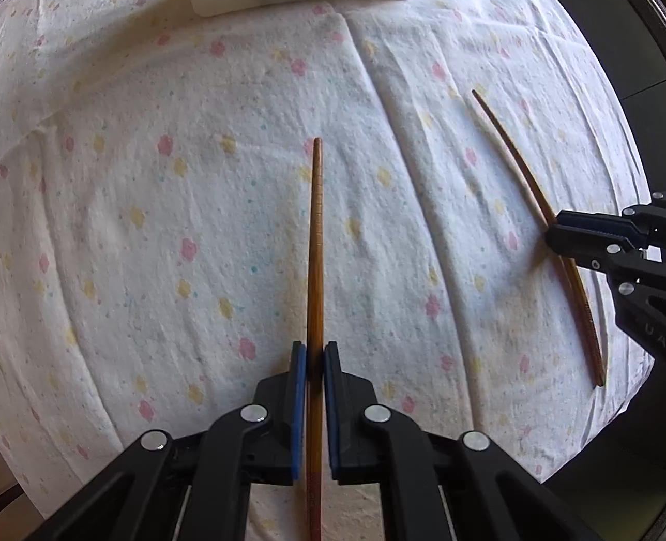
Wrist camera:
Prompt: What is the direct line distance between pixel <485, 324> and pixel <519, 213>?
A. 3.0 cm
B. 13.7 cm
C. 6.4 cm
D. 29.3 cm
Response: C

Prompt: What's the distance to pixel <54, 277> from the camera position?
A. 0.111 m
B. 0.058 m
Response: A

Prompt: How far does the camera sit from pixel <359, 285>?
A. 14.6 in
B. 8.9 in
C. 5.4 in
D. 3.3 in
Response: C

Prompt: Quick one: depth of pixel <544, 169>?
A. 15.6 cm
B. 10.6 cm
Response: A

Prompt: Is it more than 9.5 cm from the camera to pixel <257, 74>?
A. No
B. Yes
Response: B

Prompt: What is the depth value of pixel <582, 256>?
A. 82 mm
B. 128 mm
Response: B

